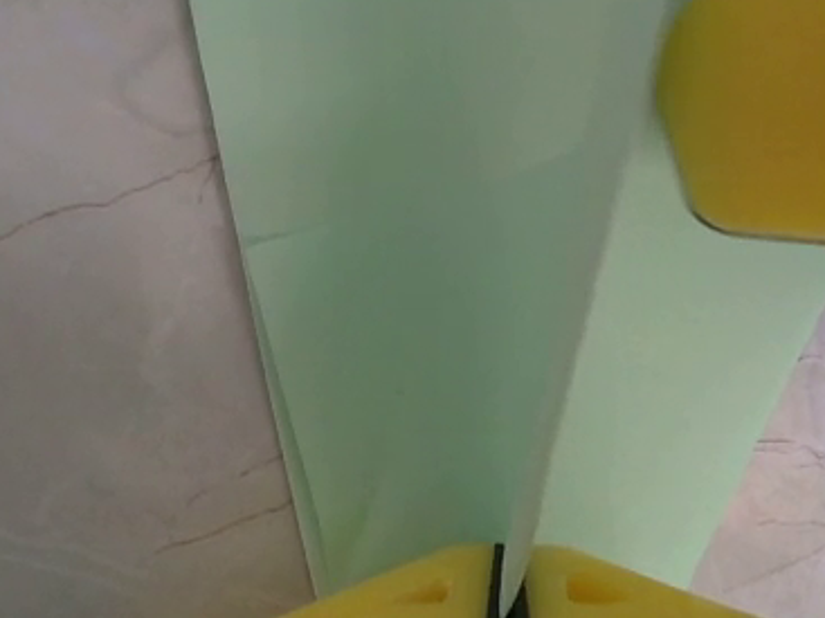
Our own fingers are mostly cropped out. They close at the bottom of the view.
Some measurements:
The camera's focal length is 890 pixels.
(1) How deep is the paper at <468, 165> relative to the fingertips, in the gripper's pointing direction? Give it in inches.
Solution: 1.0 in in the pointing direction.
